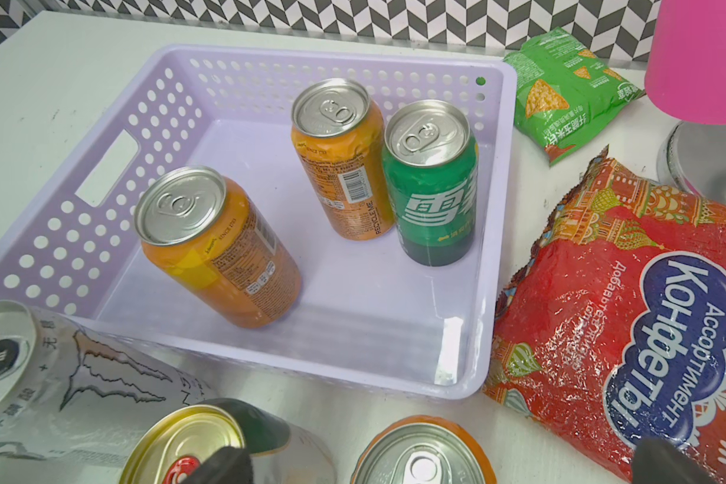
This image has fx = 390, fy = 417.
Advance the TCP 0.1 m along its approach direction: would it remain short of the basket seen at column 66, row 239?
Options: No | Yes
Yes
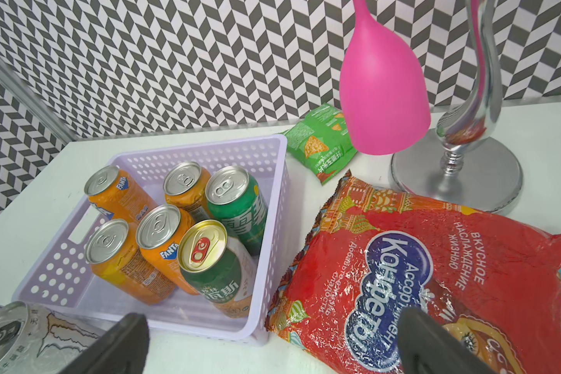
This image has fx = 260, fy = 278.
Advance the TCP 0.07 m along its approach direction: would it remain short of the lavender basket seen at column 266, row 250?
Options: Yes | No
Yes
